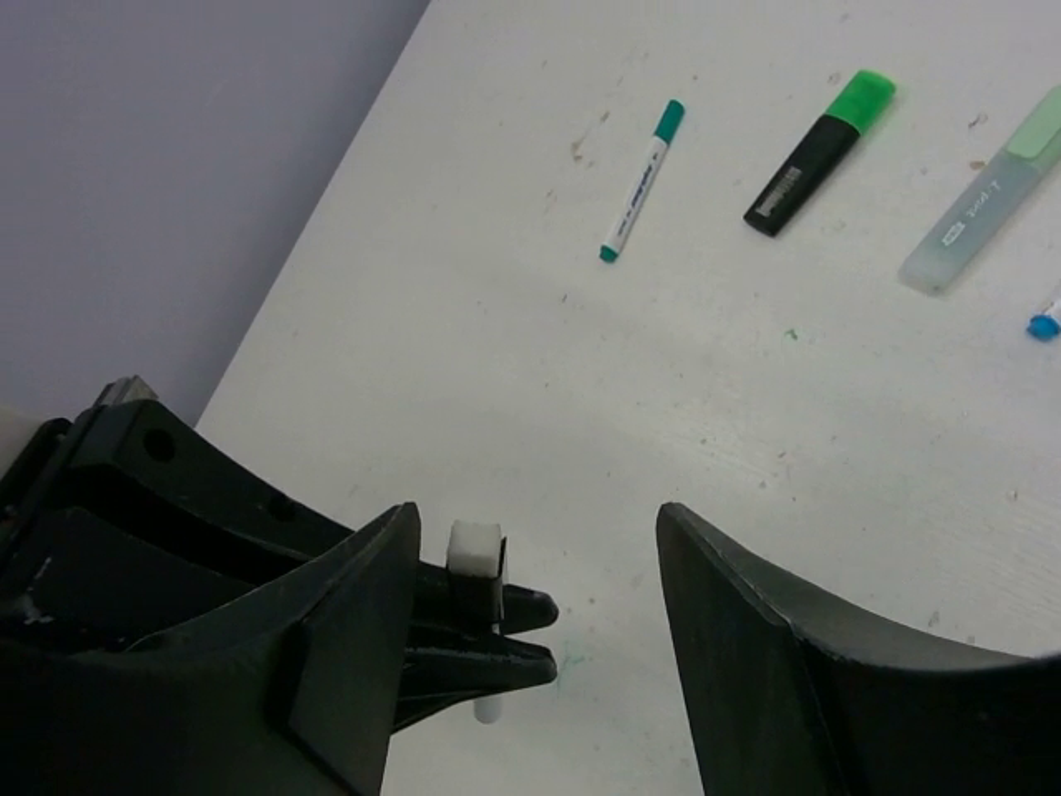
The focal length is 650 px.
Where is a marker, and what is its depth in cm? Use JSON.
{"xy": [672, 116], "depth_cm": 44.7}
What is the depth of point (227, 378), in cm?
66.5
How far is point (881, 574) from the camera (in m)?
0.302
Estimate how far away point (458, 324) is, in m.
0.507
